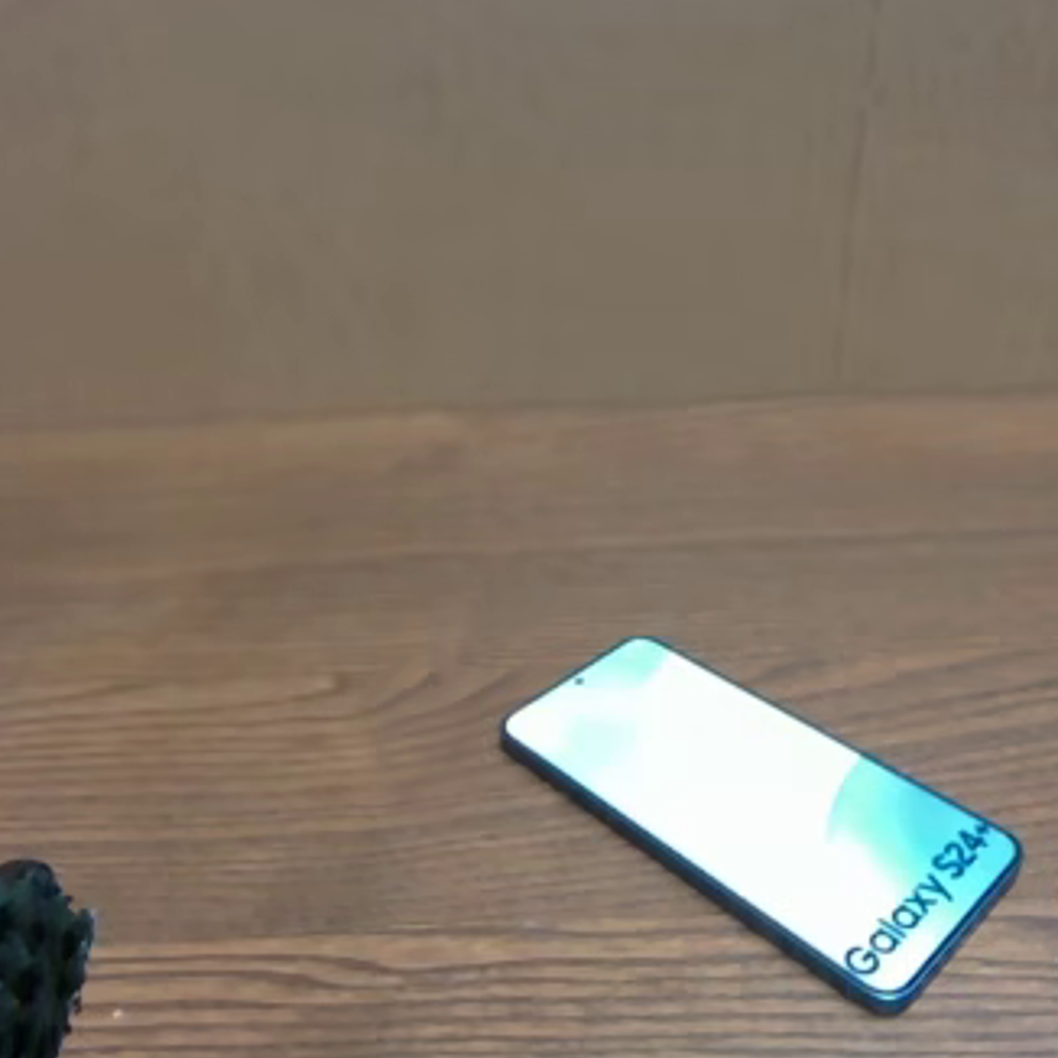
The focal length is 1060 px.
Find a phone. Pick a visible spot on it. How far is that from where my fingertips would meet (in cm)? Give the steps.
Where the fingertips would meet: pixel (577, 920), depth ≈ 9.5 cm
Phone: pixel (819, 842), depth ≈ 31.0 cm
Forward = object depth − fingertip depth = 31.0 − 9.5 = 21.5 cm
Right of the fingertips ≈ 6.9 cm
Down from the fingertips ≈ 5.3 cm
Straight-line distance = √(forward² + right² + down²) = √(21.5² + 6.9² + 5.3²) = 23.2 cm
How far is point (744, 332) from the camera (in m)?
0.603
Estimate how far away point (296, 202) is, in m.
0.560
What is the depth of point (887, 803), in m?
0.321
